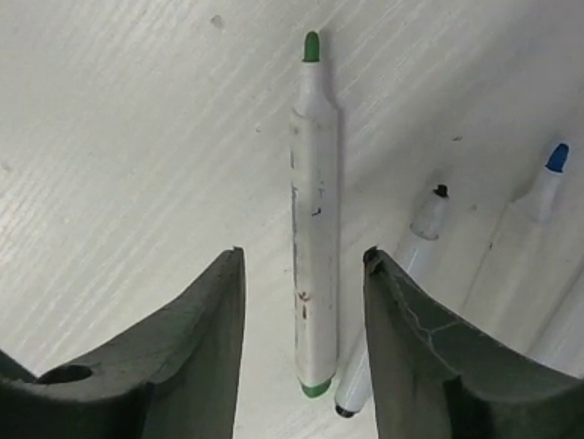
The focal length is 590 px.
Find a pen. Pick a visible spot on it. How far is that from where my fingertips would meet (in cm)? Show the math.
Where the fingertips would meet: pixel (304, 258), depth ~ 14.9 cm
Pen: pixel (313, 124), depth ~ 15.6 cm
Forward = object depth - fingertip depth = 15.6 - 14.9 = 0.7 cm
Right of the fingertips ~ 0.2 cm
Down from the fingertips ~ -3.4 cm
Straight-line distance = sqrt(forward**2 + right**2 + down**2) = sqrt(0.7**2 + 0.2**2 + (-3.4)**2) = 3.5 cm
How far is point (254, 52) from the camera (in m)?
0.155
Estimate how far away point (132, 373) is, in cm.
7.4
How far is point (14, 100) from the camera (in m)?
0.173
